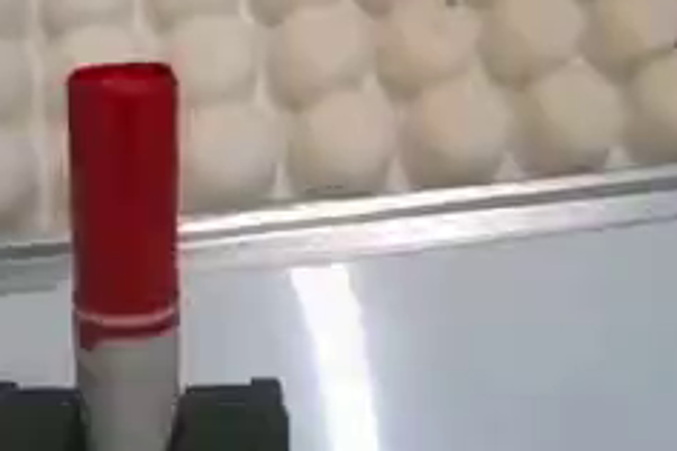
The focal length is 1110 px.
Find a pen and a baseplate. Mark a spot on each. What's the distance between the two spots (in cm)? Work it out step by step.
Pen: pixel (124, 229), depth ≈ 12.4 cm
Baseplate: pixel (224, 32), depth ≈ 31.0 cm
Difference across the image ≈ 3.6 cm
Depth difference = 31.0 - 12.4 = 18.6 cm
Distance = sqrt(difference across the image^2 + depth difference^2) = sqrt(3.6^2 + 18.6^2) = 18.9 cm
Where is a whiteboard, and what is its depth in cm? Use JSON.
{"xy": [652, 401], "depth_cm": 25.8}
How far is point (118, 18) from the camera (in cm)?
31.6
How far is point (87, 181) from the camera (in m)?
0.12
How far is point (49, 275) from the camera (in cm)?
27.2
